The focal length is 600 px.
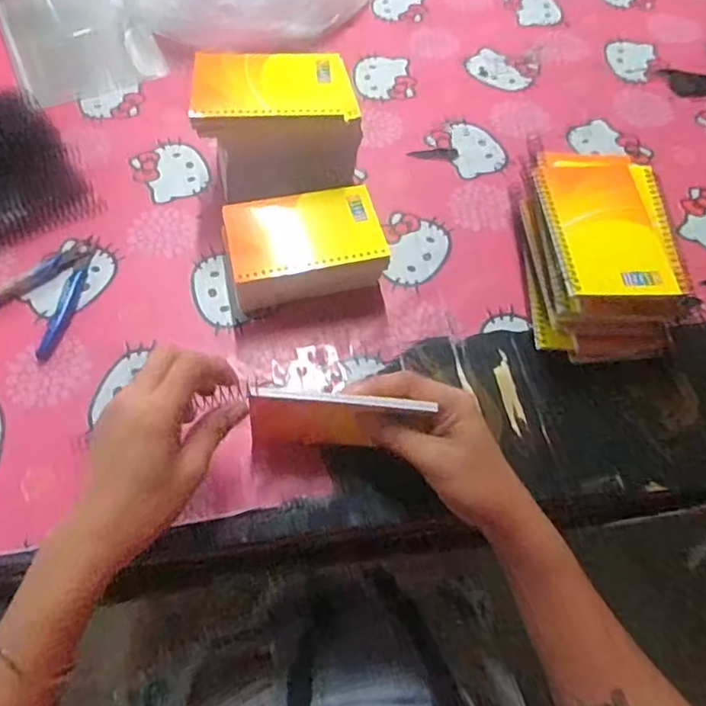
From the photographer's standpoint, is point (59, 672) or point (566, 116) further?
point (566, 116)

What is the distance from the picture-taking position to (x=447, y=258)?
0.592 m

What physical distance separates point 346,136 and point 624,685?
446 mm

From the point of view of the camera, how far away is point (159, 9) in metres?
0.633

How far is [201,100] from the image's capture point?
0.481 meters

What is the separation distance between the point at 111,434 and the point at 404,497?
0.233 meters

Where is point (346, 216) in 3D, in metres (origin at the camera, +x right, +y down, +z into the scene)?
(-0.007, -0.125, 0.522)

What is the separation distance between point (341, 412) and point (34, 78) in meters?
0.546

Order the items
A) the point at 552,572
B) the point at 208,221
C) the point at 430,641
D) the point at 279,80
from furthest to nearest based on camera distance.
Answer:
the point at 430,641, the point at 208,221, the point at 279,80, the point at 552,572

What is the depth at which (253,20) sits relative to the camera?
658mm

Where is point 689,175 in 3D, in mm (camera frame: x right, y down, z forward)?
(368, -202, 670)

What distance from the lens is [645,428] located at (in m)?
0.543

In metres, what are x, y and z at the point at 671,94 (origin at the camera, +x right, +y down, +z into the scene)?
(0.387, -0.321, 0.723)

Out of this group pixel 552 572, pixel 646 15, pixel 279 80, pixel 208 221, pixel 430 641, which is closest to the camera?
pixel 552 572

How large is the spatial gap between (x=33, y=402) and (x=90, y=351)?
0.059 metres

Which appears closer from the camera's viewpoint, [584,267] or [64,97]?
[584,267]

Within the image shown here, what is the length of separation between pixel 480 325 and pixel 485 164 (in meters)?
0.201

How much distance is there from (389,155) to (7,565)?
1.676ft

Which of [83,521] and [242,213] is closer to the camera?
[83,521]

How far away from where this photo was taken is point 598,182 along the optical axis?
1.711 ft

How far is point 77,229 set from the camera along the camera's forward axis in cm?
56.6

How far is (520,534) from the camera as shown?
44.2 cm

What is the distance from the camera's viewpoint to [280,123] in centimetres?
50.9
